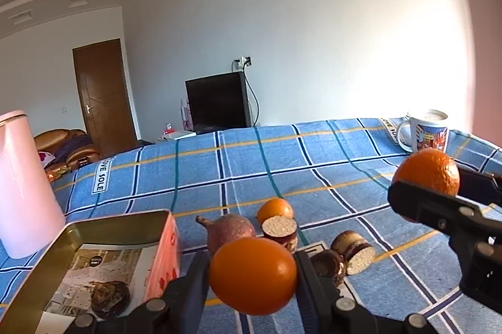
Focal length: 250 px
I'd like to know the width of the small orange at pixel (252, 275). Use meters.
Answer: 0.037 meters.
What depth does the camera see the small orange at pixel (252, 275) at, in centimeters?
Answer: 9.5 centimeters.
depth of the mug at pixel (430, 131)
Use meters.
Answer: 0.367 meters.
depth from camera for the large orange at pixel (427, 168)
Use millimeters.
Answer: 106 millimeters.
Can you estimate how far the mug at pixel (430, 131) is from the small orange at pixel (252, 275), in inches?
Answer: 18.1 inches.
